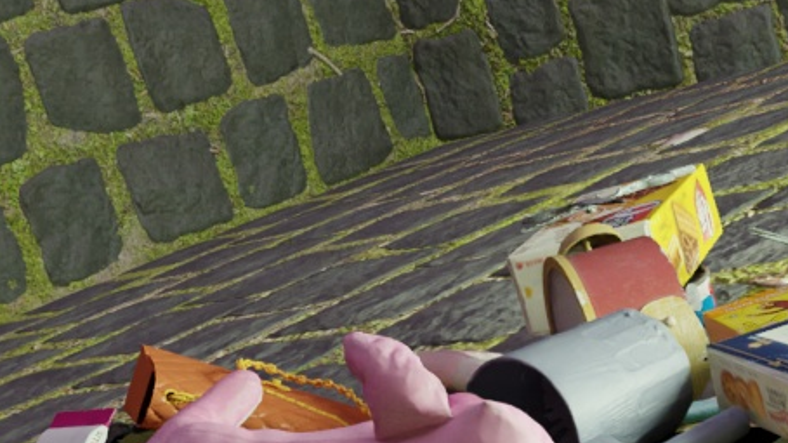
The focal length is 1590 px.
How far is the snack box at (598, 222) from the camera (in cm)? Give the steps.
Edge pixels: (514, 281), (717, 209)
Actual span ≈ 16.2 cm
Apparent span = √((717 − 514)² + (281 − 209)²) = 215 px
Distance from the camera = focal length × actual span / apparent span = 1590 × 16.2 / 215 = 119.8 cm
